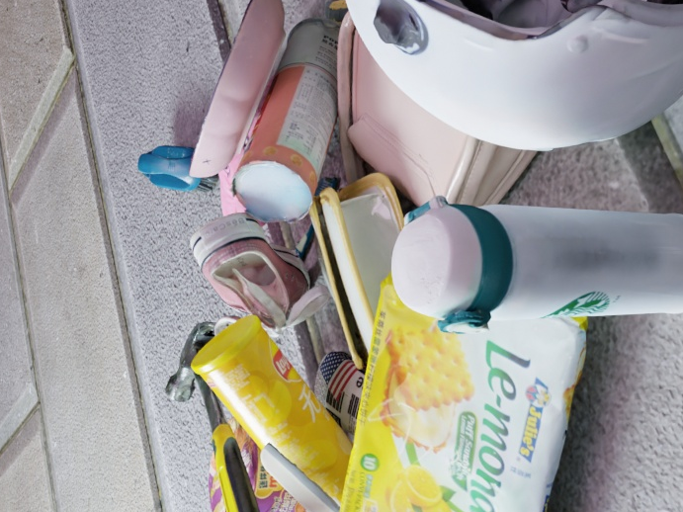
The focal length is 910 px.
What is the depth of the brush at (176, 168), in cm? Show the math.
Opposite edges: (139, 171), (215, 177)
Real size across the view ≈ 9.6 cm
Size in the image = √((215 - 139)² + (177 - 171)²) = 76 px
Depth = focal length · real size / size in the image = 910 · 9.6 / 76 = 114.9 cm
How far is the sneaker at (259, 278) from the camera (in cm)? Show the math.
Opposite edges: (201, 228), (304, 320)
Real size across the view ≈ 13.0 cm
Size in the image = √((304 - 201)² + (320 - 228)²) = 138 px
Depth = focal length · real size / size in the image = 910 · 13.0 / 138 = 85.7 cm
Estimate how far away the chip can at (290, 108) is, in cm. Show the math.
Opposite edges: (332, 20), (261, 221)
Real size across the view ≈ 19.0 cm
Size in the image = √((332 - 261)² + (221 - 20)²) = 213 px
Depth = focal length · real size / size in the image = 910 · 19.0 / 213 = 81.2 cm
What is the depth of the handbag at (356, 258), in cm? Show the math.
Opposite edges: (322, 190), (365, 364)
Real size across the view ≈ 16.0 cm
Size in the image = √((365 - 322)² + (364 - 190)²) = 179 px
Depth = focal length · real size / size in the image = 910 · 16.0 / 179 = 81.3 cm
